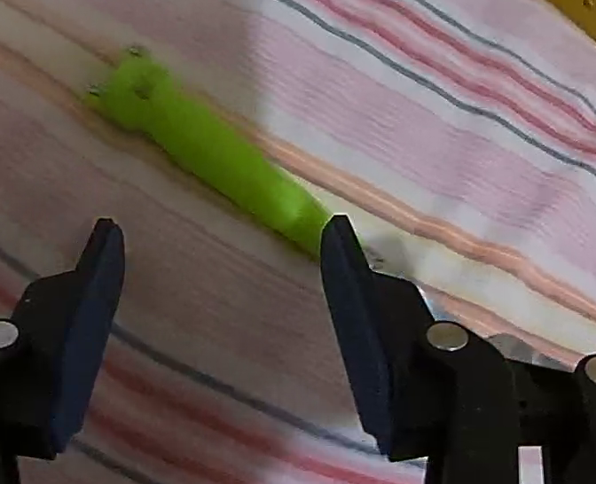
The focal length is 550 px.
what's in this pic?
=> A bright green handle-like object lies on striped fabric, with two dark gripper fingers in the foreground.
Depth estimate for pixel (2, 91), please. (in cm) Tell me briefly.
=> Close to 12.7 centimeters.
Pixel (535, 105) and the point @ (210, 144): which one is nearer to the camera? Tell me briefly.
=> The point @ (210, 144).
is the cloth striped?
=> Yes, the cloth has stripes.
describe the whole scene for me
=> A gripper with two dark fingers is over a cloth with pink, red, orange, cream and grey stripes. A lime green, handle-shaped item with small bumps at its upper-left end lies on the cloth, its other end partly hidden by the right finger. Something clear or shiny shows behind that finger, and a bit of yellow is visible in the top right corner.
